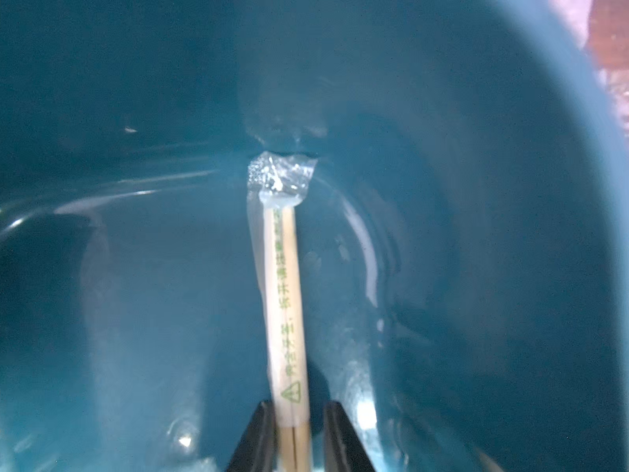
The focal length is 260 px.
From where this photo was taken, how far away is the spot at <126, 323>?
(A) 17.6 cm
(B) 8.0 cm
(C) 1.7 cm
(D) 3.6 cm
B
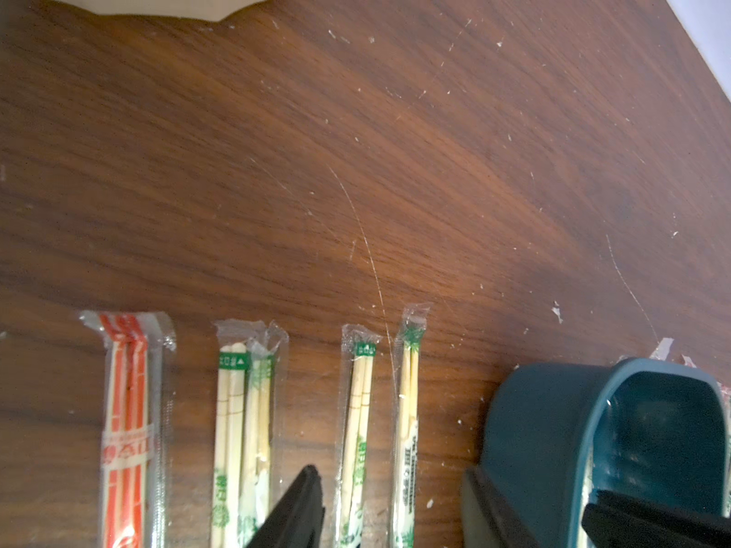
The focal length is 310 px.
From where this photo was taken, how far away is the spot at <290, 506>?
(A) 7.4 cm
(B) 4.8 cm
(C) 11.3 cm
A
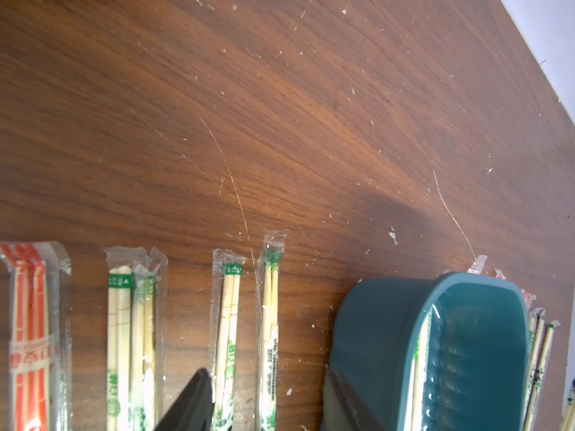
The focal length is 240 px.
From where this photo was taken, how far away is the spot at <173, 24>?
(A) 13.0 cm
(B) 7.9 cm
A
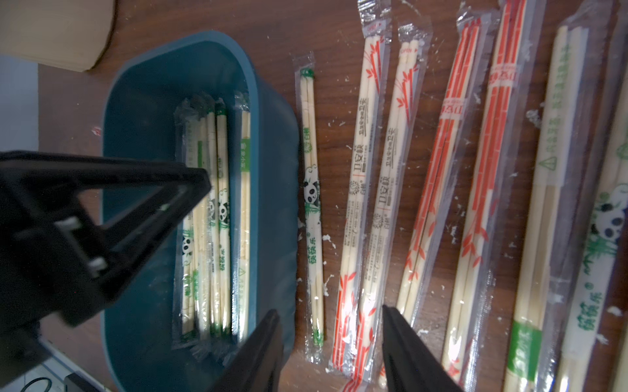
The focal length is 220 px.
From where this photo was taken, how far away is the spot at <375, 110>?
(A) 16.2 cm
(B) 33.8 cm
A
